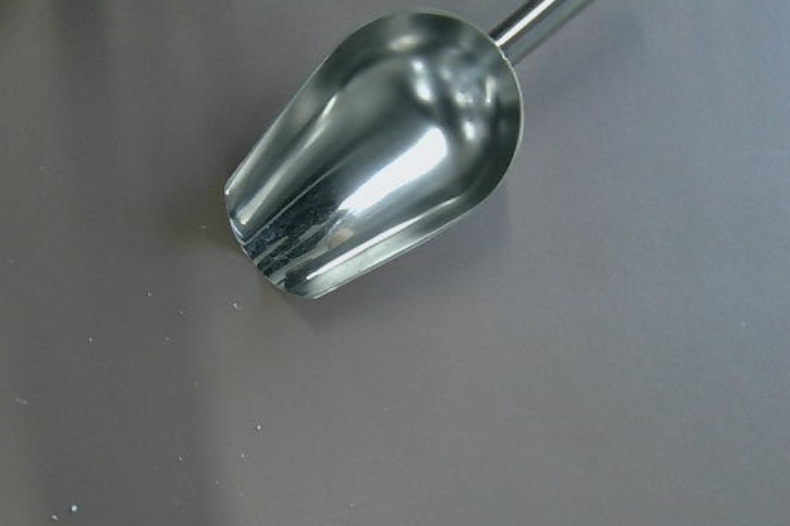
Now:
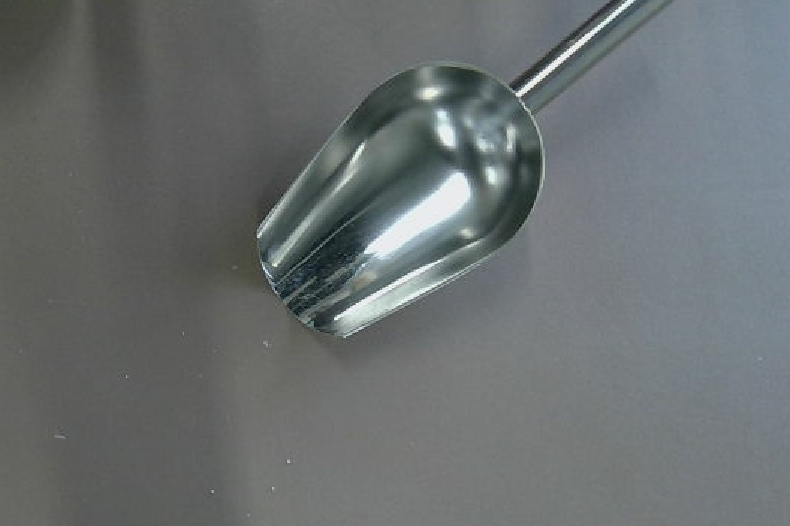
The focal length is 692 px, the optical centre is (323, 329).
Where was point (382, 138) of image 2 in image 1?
[355, 89]
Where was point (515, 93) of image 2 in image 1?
[494, 42]
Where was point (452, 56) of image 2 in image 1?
[430, 3]
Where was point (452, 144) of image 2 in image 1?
[429, 97]
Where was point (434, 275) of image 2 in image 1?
[410, 234]
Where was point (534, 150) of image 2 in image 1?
[513, 103]
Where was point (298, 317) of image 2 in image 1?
[268, 278]
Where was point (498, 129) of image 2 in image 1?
[477, 81]
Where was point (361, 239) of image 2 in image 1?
[334, 197]
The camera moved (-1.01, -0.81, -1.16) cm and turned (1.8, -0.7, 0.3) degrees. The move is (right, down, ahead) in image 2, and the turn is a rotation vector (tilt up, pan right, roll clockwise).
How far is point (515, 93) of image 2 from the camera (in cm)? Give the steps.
In image 1: (494, 42)
Lens distortion: small
With the camera's turn undone = (494, 42) rotated by (-1.8, 0.7, -0.3) degrees = (499, 65)
Parallax in y = 65 - 93 = -28 px
Pixels from centre = 65 - 329 = -264 px
Depth = (focal length * move down - pixels from centre * move ahead) / parallax = (692 * (-0.81) - (-264) * (-1.16)) / (-28) = (-560.52 - 306.24) / (-28) = -866.76 / (-28) = 31.0 cm
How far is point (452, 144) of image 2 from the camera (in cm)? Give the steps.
In image 1: (429, 97)
Lens distortion: small
With the camera's turn undone = (429, 97) rotated by (-1.8, 0.7, -0.3) degrees = (435, 120)
Parallax in y = 120 - 144 = -24 px
Pixels from centre = 120 - 329 = -209 px
Depth = (focal length * move down - pixels from centre * move ahead) / parallax = (692 * (-0.81) - (-209) * (-1.16)) / (-24) = (-560.52 - 242.44) / (-24) = -802.96 / (-24) = 33.5 cm
